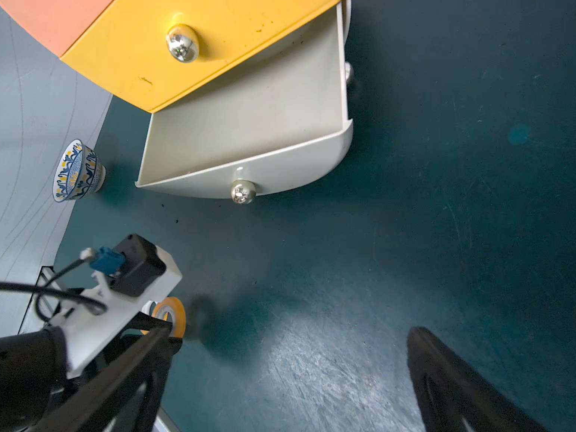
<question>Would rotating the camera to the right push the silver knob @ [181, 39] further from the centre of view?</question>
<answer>yes</answer>
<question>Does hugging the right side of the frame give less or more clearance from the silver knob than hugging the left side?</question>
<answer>more</answer>
